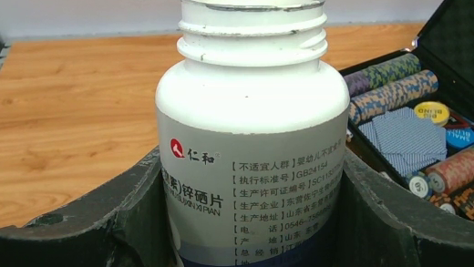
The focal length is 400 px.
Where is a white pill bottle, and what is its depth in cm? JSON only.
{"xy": [252, 97], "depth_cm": 8.3}
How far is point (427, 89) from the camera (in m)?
0.60
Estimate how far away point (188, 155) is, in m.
0.09
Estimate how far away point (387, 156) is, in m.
0.52
